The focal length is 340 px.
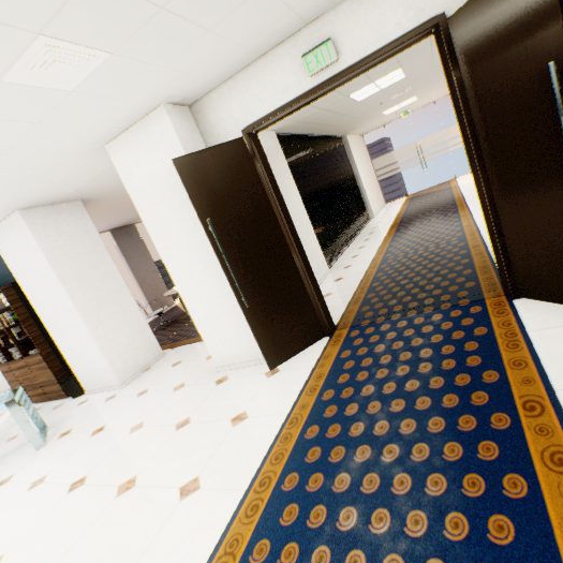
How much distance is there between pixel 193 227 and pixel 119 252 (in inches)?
320

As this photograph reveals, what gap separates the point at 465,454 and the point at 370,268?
452 cm

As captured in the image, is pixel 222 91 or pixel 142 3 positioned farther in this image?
pixel 222 91

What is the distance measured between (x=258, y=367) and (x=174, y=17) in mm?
3343

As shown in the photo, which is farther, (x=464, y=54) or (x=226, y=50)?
(x=226, y=50)

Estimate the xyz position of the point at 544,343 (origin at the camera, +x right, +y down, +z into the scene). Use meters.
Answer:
(1.93, 0.46, 2.44)

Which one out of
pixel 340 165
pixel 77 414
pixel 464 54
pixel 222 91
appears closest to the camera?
pixel 464 54

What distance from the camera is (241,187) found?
3.69 m

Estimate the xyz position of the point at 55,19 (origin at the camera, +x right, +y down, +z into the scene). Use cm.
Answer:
(-122, -141, 191)

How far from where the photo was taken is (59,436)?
4.66 m

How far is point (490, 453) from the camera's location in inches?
70.9

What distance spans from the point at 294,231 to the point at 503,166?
2074 millimetres

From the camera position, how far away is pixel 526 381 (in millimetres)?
2169

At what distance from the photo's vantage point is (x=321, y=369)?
11.3 feet

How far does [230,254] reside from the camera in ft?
12.0

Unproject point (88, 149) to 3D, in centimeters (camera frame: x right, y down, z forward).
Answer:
(-211, -144, 386)

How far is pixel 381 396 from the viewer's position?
8.66 ft

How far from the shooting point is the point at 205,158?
3.53 m

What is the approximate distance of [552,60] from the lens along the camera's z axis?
2.13 m

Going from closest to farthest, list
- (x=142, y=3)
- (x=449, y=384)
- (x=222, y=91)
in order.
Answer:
(x=142, y=3)
(x=449, y=384)
(x=222, y=91)

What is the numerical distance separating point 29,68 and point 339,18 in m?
2.40

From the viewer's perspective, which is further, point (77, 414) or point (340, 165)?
point (340, 165)

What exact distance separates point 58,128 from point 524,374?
4.18m
